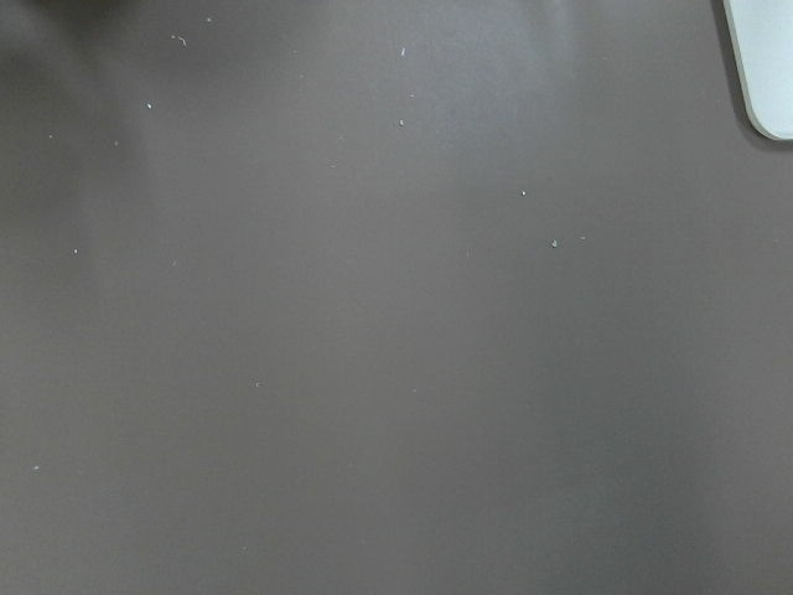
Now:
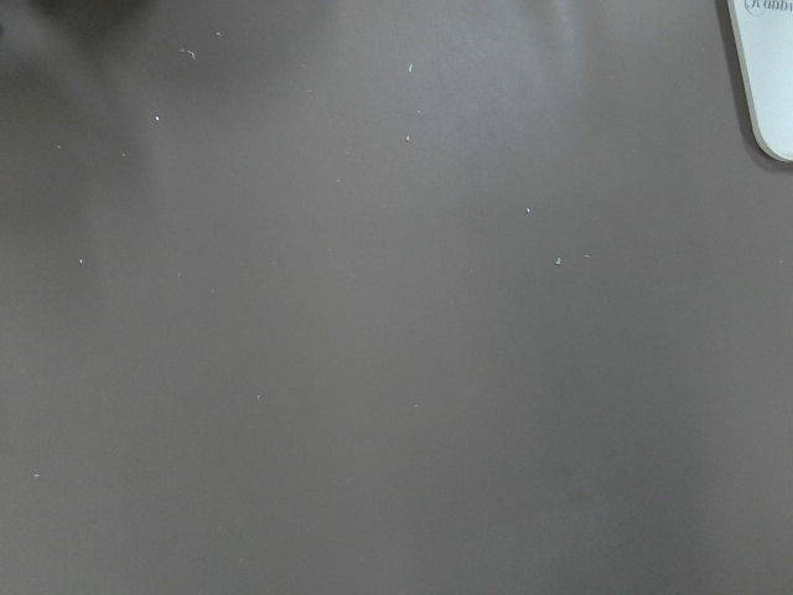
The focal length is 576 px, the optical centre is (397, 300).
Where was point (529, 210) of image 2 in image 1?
[525, 192]
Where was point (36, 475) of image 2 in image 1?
[36, 465]
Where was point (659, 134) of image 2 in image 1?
[653, 115]
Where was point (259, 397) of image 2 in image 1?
[258, 383]
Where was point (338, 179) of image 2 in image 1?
[333, 164]
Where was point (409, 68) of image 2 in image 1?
[401, 52]
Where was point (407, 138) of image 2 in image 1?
[400, 122]
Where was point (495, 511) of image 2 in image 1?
[496, 493]
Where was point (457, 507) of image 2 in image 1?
[459, 490]
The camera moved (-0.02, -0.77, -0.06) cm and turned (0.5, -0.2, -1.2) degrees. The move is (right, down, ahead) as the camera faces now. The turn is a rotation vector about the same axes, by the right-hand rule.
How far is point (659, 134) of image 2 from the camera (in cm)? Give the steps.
Same point in image 1: (653, 115)
Lens distortion: small
Corrected for the turn = (653, 115) rotated by (-0.5, 0.2, 1.2) degrees = (658, 126)
Disparity in y = 126 − 134 = -8 px, too small to triangulate
Depth ≈ 52.3 cm
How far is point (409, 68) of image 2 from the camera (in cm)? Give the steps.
Same point in image 1: (401, 52)
Lens distortion: small
Corrected for the turn = (401, 52) rotated by (-0.5, 0.2, 1.2) degrees = (408, 58)
Disparity in y = 58 − 68 = -10 px
Pixels from centre = 58 − 300 = -242 px
Depth = (focal length × move down − pixels from centre × move ahead) / disparity = (576 × (-0.77) − (-242) × (-0.06)) / (-10) = (-443.52 − 14.52) / (-10) = -458.04 / (-10) = 45.8 cm
